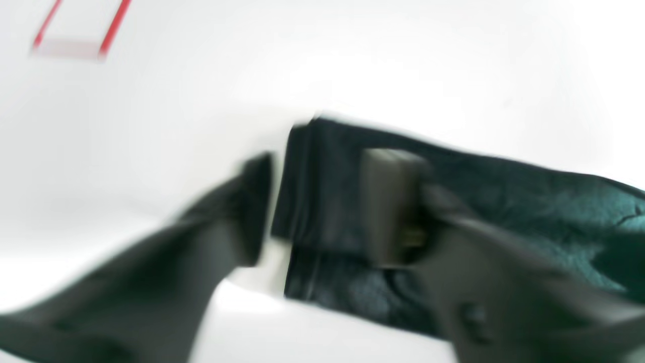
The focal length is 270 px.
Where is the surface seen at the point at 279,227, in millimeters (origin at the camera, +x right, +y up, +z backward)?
(-38, -34, -217)

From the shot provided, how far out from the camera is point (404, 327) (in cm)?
20.1

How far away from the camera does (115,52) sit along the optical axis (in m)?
0.260

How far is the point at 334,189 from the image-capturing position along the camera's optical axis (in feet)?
0.741

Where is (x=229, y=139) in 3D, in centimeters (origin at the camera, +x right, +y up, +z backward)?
(-8.7, 3.9, -24.2)

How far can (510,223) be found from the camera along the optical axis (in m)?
0.230

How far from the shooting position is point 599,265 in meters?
0.227

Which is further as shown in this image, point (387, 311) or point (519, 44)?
point (519, 44)

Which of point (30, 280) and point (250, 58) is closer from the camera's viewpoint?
point (30, 280)

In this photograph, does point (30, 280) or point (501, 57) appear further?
point (501, 57)

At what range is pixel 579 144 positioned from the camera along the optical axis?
0.858ft

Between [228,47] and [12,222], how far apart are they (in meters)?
0.229

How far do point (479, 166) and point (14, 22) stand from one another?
0.462 m

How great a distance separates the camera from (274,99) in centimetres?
25.9

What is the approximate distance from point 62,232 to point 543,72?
46.5 centimetres

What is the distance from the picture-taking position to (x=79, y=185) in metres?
0.216

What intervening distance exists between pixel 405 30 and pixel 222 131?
22.2 centimetres

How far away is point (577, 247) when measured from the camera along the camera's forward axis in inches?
9.07

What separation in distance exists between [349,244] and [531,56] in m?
0.286

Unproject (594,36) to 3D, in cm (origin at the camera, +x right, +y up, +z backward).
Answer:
(30.6, 17.0, -30.7)

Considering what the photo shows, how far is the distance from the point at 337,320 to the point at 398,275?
0.185ft
